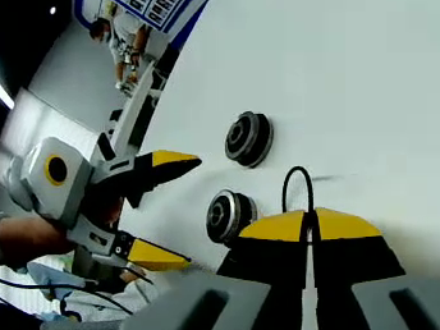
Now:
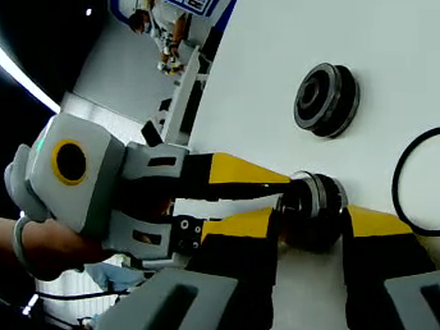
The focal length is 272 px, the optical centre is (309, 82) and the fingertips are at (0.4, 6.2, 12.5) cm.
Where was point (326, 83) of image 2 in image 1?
[248, 127]
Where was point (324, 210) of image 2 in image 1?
[237, 221]
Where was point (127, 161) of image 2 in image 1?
[94, 173]
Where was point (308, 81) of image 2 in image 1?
[236, 123]
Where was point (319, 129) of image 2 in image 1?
[241, 160]
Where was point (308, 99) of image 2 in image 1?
[235, 137]
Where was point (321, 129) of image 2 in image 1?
[243, 160]
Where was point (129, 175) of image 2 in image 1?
[95, 181]
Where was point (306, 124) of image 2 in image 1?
[232, 156]
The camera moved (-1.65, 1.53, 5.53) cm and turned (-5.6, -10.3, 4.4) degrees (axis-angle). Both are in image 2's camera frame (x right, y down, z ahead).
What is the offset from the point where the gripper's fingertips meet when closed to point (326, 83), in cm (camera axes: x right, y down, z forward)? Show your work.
Match in image 1: (248, 127)
Lens distortion: too large to triangulate
Depth ~ 14.9 cm
Right of the camera = (x - centre x) * depth / focal length = (326 - 309) * 14.9 / 272 = 0.9 cm
Down from the camera = (y - centre y) * depth / focal length = (83 - 82) * 14.9 / 272 = 0.1 cm
From the fingertips = (right, down, depth) - fingertips = (0.9, 0.1, 14.9) - (0.4, 6.2, 12.5) = (0.5, -6.1, 2.4) cm
Would the fingertips close on that exact spot? no
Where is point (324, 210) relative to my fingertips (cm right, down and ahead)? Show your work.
Match in image 1: (237, 221)
Lens distortion: too large to triangulate
Depth ~ 11.5 cm
Right of the camera ~ 0.7 cm
Down from the camera ~ 5.9 cm
From the fingertips = (right, down, depth) - fingertips = (0.7, 5.9, 11.5) - (0.4, 6.2, 12.5) = (0.3, -0.3, -1.0) cm
Would the fingertips close on that exact spot? yes
